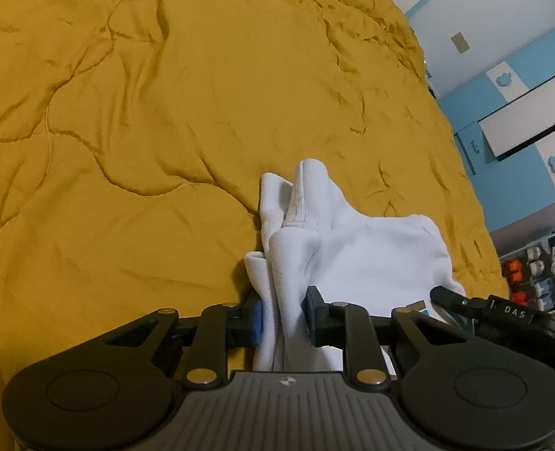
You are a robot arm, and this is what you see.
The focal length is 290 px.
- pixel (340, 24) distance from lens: 22.7in
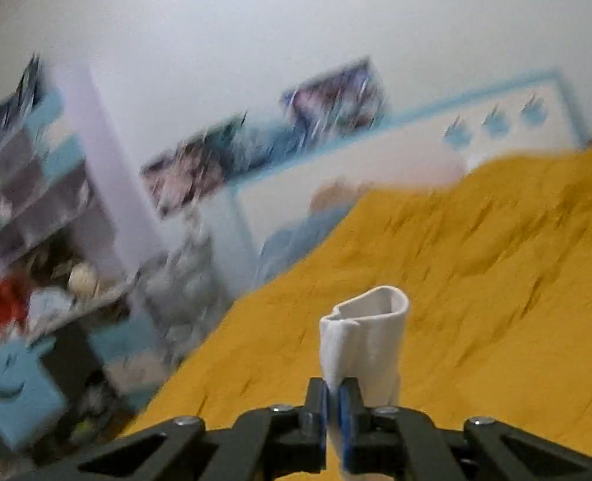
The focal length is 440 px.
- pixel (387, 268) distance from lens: 51.3in
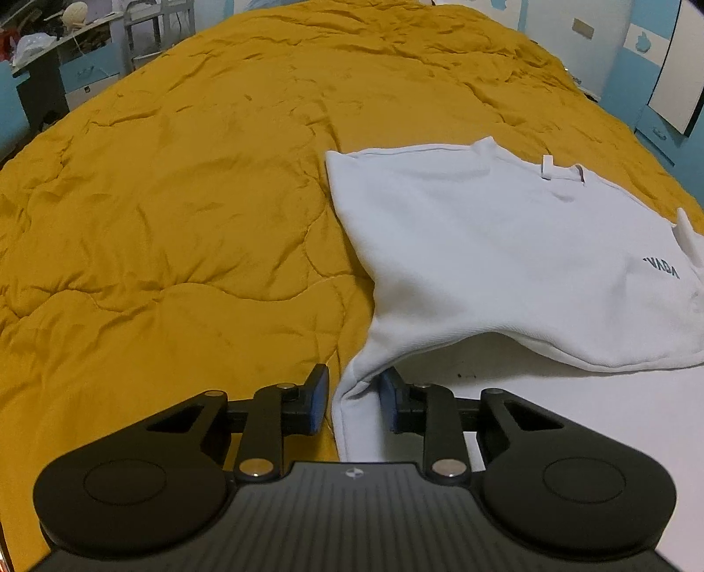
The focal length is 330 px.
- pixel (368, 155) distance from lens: 11.8in
